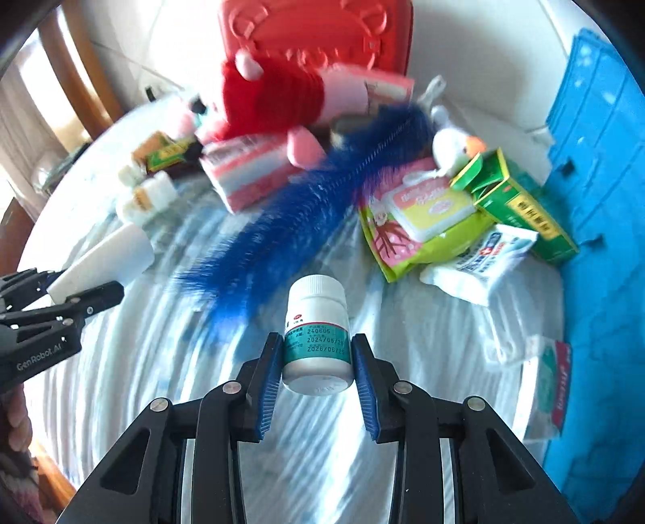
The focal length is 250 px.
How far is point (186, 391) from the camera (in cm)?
18.2
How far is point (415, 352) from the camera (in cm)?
18.9
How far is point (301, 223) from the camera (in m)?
0.212
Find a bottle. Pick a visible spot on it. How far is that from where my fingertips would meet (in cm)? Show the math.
Where the fingertips would meet: at (321, 342), depth ≈ 12.9 cm
Bottle: at (317, 368), depth ≈ 9.3 cm
Ahead = object depth - fingertip depth = 9.3 - 12.9 = -3.6 cm
Right of the fingertips ≈ -0.2 cm
Down from the fingertips ≈ 0.1 cm
Total distance = √(ahead² + right² + down²) = √((-3.6)² + (-0.2)² + 0.1²) = 3.6 cm
